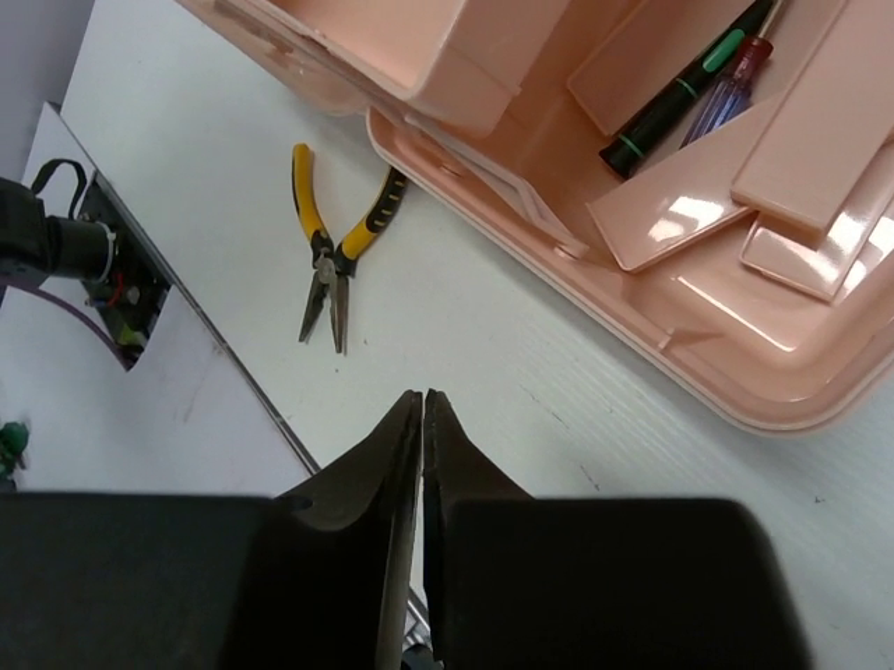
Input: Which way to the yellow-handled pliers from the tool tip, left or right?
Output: Left.
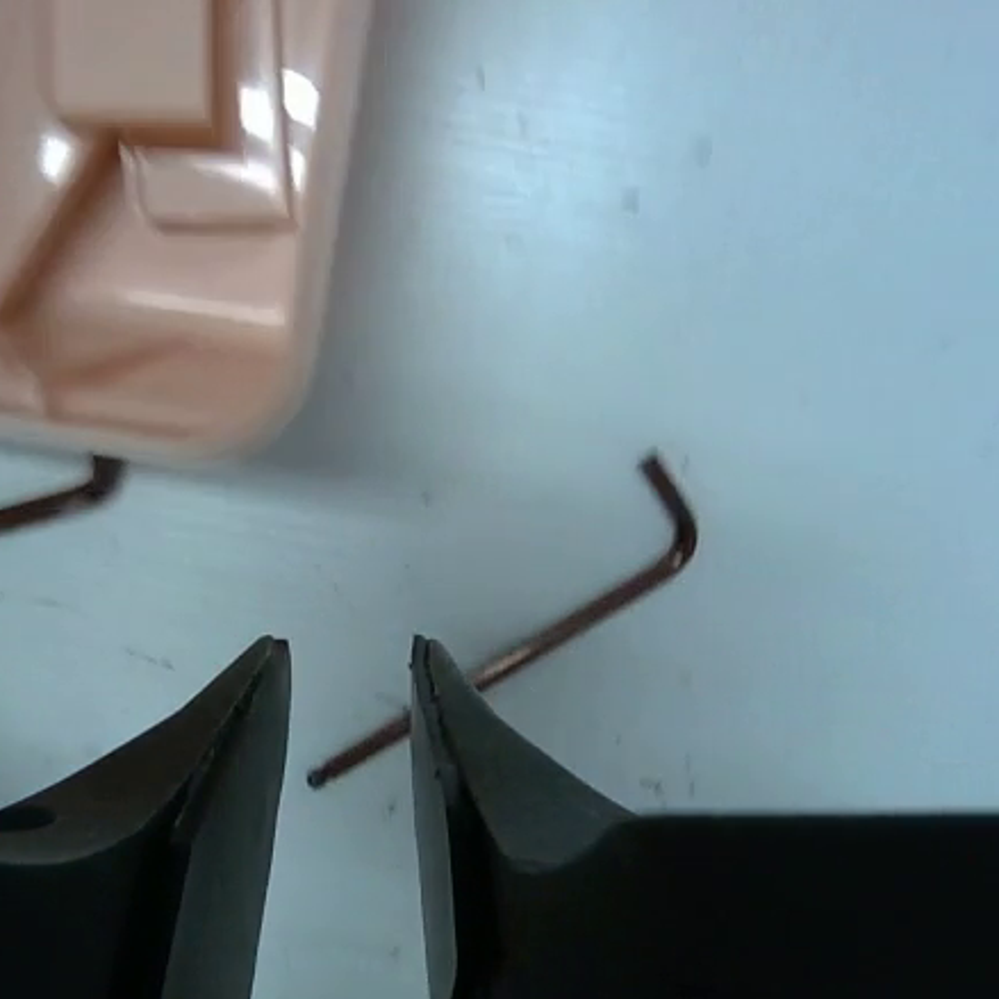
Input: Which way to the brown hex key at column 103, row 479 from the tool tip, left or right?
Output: Left.
